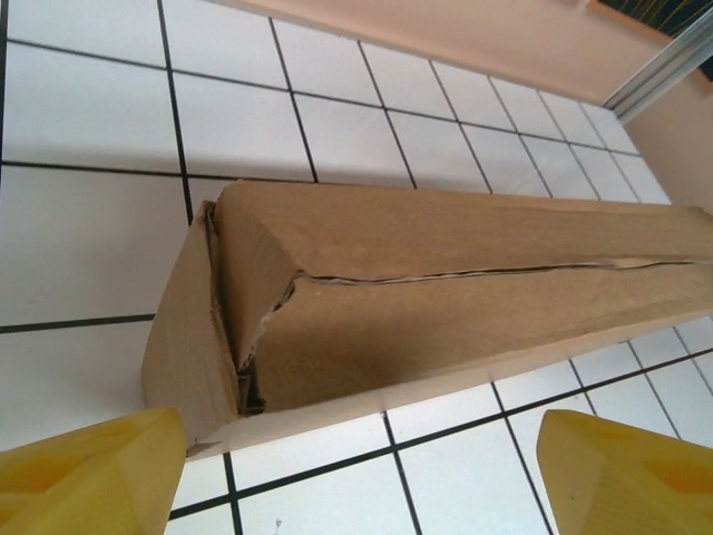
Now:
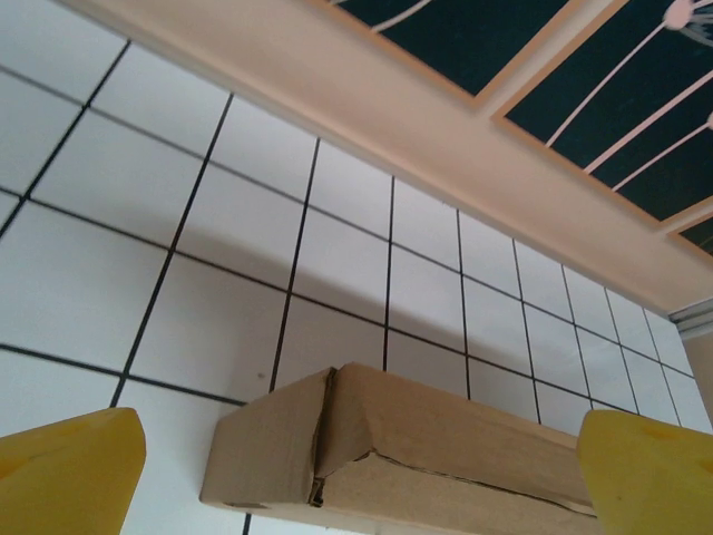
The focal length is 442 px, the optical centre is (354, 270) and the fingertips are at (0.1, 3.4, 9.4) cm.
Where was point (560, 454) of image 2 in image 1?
[571, 219]
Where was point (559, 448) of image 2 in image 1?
[565, 214]
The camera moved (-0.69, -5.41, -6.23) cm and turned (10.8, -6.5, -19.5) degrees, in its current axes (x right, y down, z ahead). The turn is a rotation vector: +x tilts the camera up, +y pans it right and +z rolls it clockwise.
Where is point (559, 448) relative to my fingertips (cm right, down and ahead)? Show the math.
In image 1: (565, 214)
Lens distortion: small
Without the rotation = (565, 214) rotated by (-10.8, 6.5, 19.5) degrees = (625, 383)
Disparity in x = 625 − 559 = 66 px
Pixels from centre = 625 − 354 = 271 px
Depth = (focal length × move right − pixels from centre × move ahead) / disparity = (442 × (-0.69) − 271 × (-6.23)) / 66 = (-304.98 − (-1688.33)) / 66 = 1383.35 / 66 = 21.0 cm
Right of the camera = (x − centre x) × depth / focal length = (559 − 354) × 21.0 / 442 = 9.7 cm
Down from the camera = (y − centre y) × depth / focal length = (448 − 270) × 21.0 / 442 = 8.5 cm
Offset = (right, down, depth) − fingertips = (9.7, 8.5, 21.0) − (0.1, 3.4, 9.4) = (9.6, 5.1, 11.6) cm
Between the fingers? no
